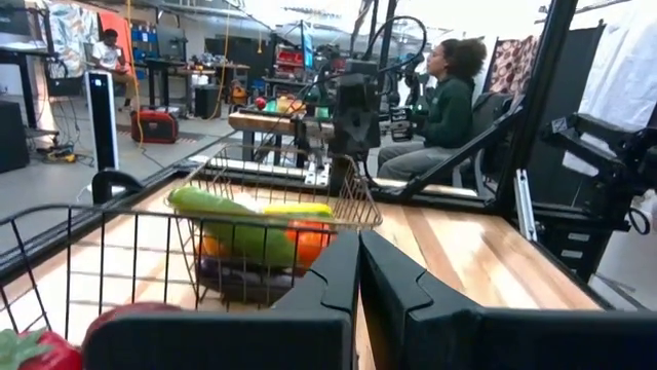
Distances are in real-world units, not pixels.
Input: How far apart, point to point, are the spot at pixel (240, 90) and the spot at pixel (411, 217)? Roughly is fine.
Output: 444 centimetres.
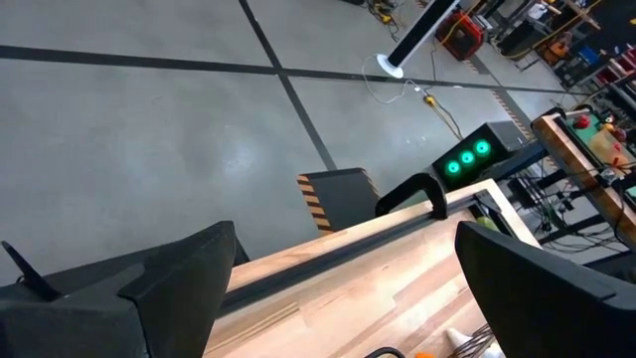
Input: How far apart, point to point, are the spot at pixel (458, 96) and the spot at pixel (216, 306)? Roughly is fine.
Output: 367 centimetres.
